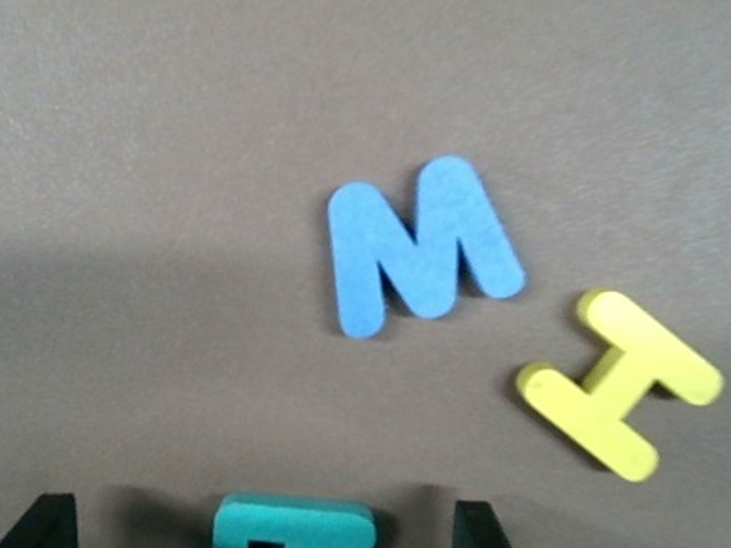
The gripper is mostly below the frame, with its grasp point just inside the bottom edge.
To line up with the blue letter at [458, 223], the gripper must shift right.
